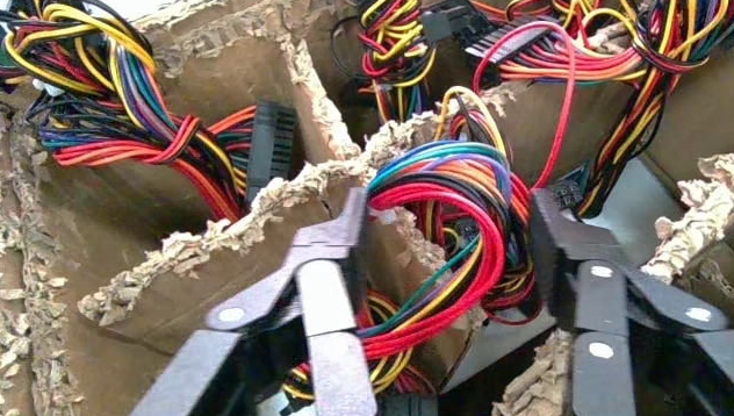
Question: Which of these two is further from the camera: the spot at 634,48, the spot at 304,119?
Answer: the spot at 304,119

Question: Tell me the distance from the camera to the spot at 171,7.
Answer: ~21.6 cm

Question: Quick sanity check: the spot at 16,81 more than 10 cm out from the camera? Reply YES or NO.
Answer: YES

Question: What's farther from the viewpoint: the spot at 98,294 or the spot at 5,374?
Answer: the spot at 98,294

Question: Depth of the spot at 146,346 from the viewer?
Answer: ~20.9 cm

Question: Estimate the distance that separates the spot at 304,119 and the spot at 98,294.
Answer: ~10.9 cm

